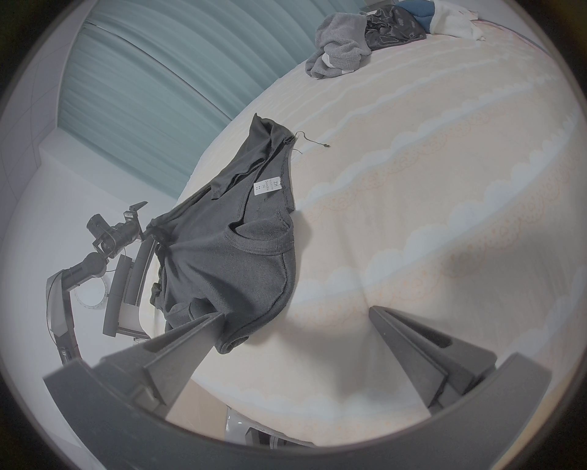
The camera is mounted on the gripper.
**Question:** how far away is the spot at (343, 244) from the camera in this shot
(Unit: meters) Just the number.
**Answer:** 0.099

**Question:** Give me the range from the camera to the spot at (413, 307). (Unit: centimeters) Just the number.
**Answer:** 6.1

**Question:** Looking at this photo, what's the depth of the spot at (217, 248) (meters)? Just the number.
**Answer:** 0.172

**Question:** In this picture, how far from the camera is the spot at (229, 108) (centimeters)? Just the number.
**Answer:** 115.2

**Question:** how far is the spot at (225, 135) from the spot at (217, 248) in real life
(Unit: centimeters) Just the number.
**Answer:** 80.6

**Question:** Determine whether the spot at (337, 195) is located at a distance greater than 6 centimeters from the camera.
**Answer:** yes

